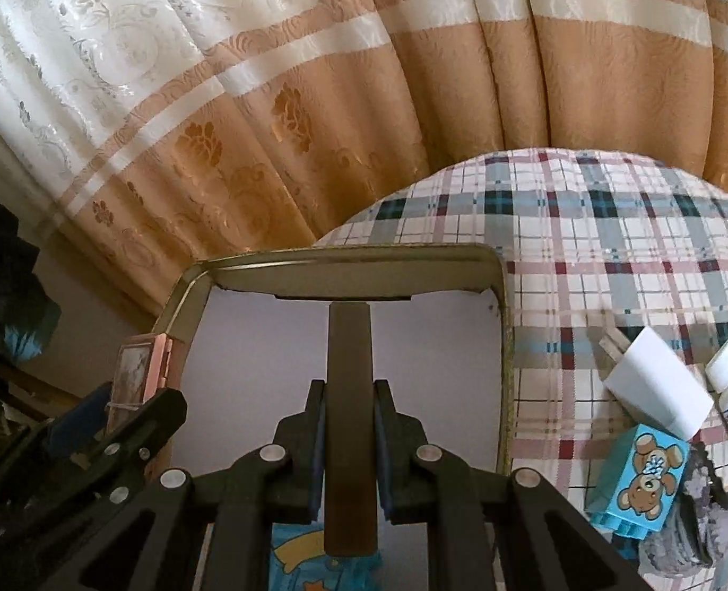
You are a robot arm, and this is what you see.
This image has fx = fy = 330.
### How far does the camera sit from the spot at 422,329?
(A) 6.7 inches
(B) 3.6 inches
A

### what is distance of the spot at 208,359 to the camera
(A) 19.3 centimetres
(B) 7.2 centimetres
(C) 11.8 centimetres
A

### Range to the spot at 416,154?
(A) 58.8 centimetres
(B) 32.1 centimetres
B

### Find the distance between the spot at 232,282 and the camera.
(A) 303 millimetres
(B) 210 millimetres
B

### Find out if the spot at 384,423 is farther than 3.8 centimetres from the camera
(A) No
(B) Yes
B

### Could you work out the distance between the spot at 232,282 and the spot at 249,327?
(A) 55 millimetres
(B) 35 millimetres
B

